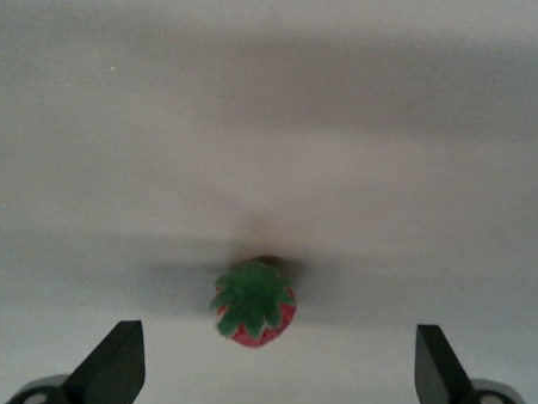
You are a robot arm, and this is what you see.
sideways offset of the small red strawberry from fingertips (cm; use signs: + is right): -1.1
sensor-to-small red strawberry distance (cm): 16.7
gripper-frame up/down to the small red strawberry (cm; positive means up): 0.9
